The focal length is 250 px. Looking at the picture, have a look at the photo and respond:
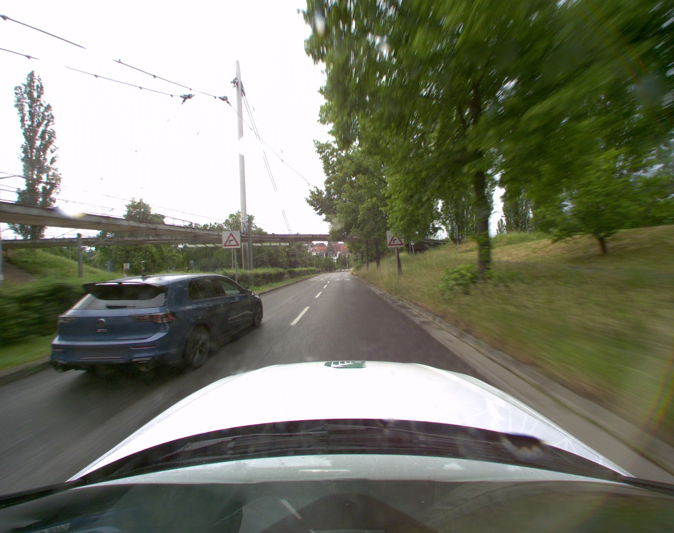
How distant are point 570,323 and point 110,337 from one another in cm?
515

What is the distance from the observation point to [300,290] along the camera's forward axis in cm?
1604

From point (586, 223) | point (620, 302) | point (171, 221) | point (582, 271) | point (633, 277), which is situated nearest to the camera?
point (620, 302)

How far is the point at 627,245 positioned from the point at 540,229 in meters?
20.6

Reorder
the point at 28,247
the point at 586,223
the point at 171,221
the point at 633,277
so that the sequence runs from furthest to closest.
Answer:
the point at 28,247
the point at 171,221
the point at 586,223
the point at 633,277

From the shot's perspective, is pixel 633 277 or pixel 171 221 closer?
pixel 633 277

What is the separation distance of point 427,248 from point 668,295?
1268 inches

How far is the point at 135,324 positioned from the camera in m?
2.87

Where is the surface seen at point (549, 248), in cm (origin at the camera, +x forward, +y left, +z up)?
(1551, -1275, 99)

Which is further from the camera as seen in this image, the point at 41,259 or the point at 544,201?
the point at 41,259

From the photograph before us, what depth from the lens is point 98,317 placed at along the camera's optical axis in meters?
2.69

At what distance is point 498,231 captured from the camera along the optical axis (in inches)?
1136

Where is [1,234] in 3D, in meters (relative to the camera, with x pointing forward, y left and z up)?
(27.75, 37.45, 3.33)

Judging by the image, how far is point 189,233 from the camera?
22974mm

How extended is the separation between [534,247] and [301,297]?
15796 mm

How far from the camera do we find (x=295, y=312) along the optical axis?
27.1ft

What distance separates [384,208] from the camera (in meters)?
11.4

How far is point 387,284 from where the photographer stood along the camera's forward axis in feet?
41.1

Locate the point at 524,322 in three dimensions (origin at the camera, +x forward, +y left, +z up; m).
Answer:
(3.61, -2.62, -0.82)

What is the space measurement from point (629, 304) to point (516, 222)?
52194mm

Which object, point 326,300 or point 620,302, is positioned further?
point 326,300

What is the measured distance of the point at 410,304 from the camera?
828 cm

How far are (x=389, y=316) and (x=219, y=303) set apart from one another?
4547 millimetres
